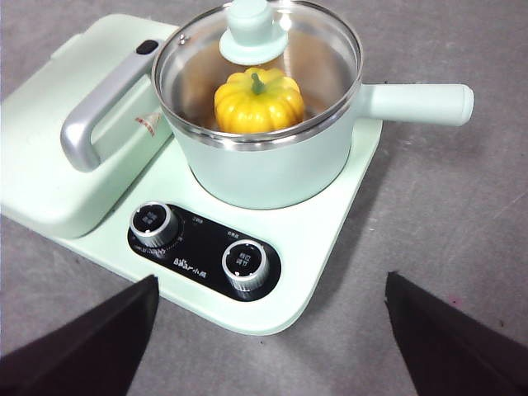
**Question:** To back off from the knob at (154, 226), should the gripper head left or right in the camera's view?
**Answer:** Right.

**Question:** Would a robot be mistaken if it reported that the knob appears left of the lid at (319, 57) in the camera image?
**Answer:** No.

